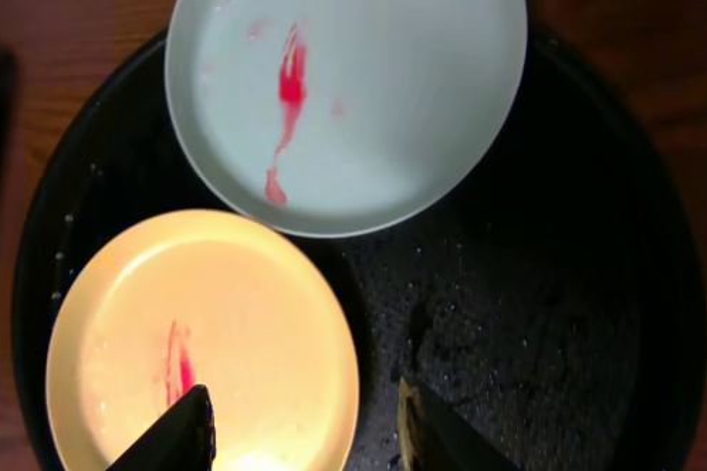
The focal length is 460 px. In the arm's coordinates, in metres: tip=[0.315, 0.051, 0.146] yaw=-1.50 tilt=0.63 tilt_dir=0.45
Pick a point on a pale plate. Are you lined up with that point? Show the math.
Pale plate: pixel (198, 273)
Where the gripper would land if lowered straight down: (372, 359)
Gap right in the picture ≈ -0.101 m
Gap up in the picture ≈ 0.047 m
Picture right, in the arm's axes = (cos(yaw), sin(yaw)) = (cos(-1.50), sin(-1.50)) = (0.071, -0.997)
Picture up, in the arm's axes = (-sin(yaw), cos(yaw)) = (0.997, 0.071)
Move = gap right × picture right + gap up × picture up = -0.101 × (0.071, -0.997) + 0.047 × (0.997, 0.071) = (0.040, 0.104) m
Goal = tip + move = (0.315, 0.051) + (0.040, 0.104) = (0.355, 0.155) m
Length of the move = √(0.040² + 0.104²) = 0.111 m
Lined up (within 0.02 m)? 0.111 ≥ 0.02, so no
